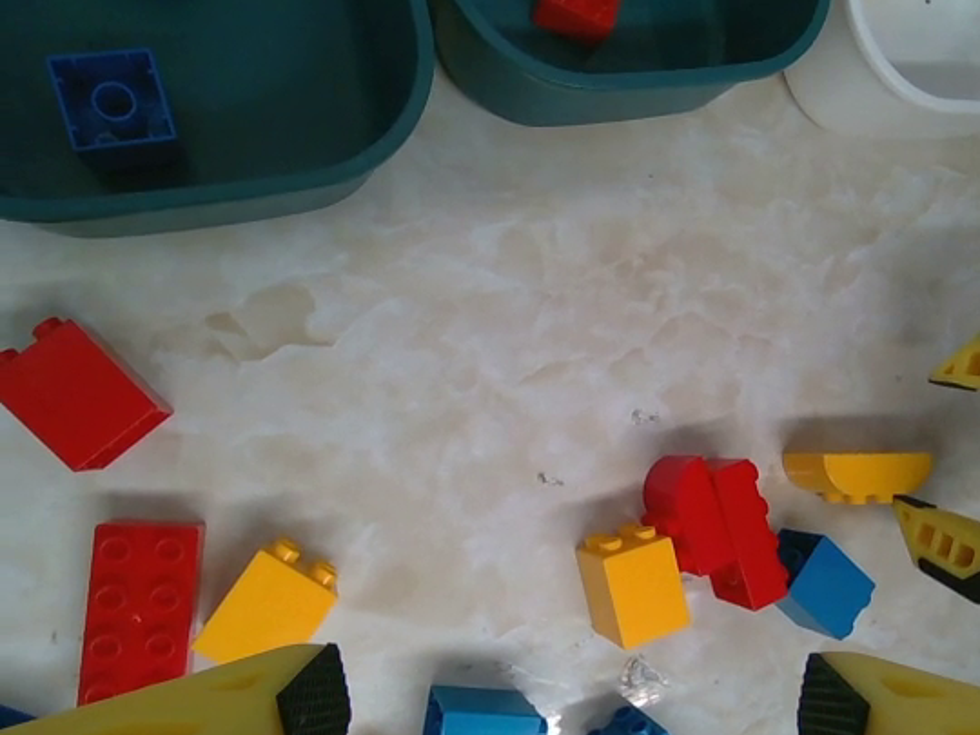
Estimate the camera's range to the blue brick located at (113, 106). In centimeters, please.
Estimated at 24.1 cm.
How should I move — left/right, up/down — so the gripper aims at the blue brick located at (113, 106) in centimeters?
I'd say 15.8 cm to the left and 6.4 cm up.
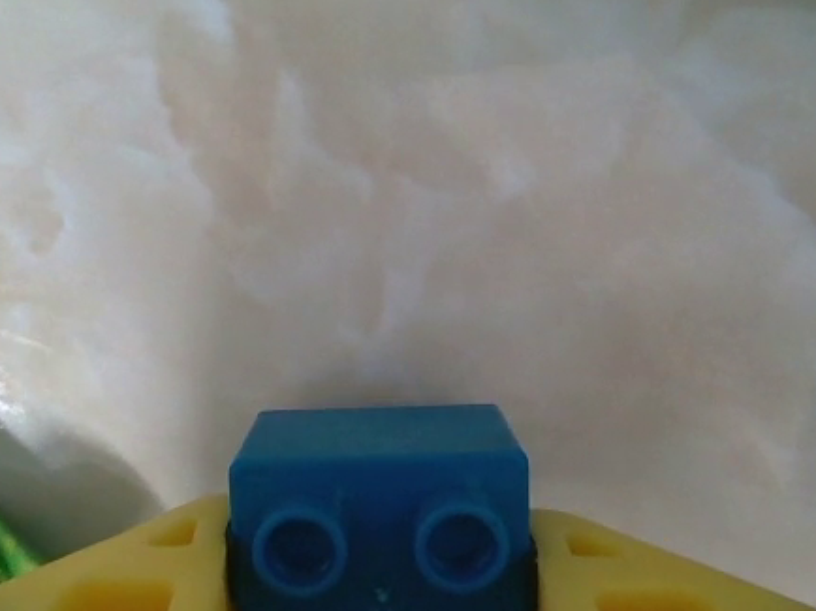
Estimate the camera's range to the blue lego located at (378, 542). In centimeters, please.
Estimated at 7.9 cm.
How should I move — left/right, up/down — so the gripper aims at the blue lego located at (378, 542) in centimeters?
I'd say 0.1 cm to the left and 1.2 cm up.
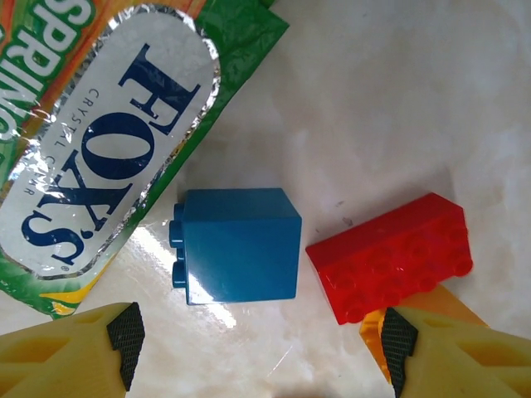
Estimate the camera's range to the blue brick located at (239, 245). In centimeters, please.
Estimated at 10.5 cm.
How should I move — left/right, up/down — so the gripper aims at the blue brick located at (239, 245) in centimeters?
I'd say 0.8 cm to the left and 1.3 cm up.
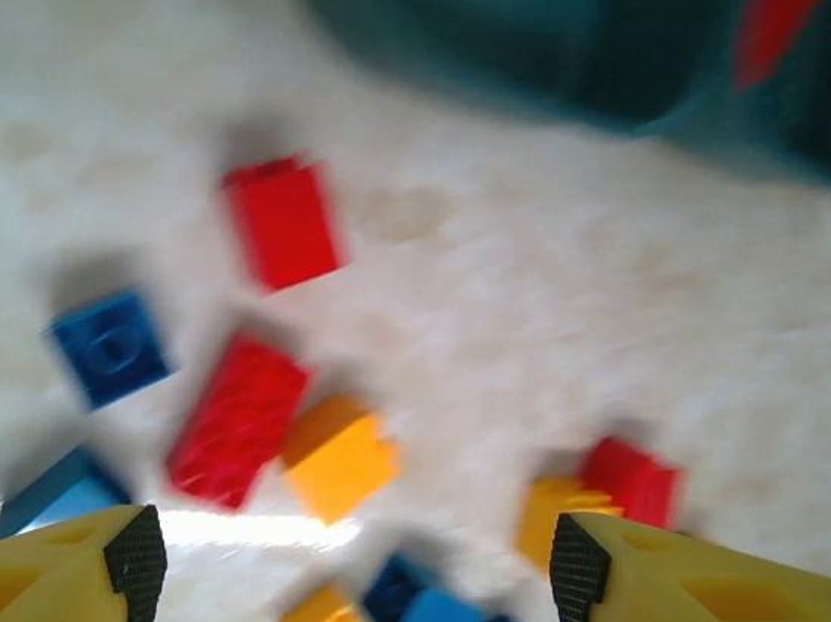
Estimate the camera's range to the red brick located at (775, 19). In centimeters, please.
Estimated at 29.8 cm.
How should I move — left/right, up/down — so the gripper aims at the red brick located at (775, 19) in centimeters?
I'd say 20.9 cm to the right and 7.7 cm up.
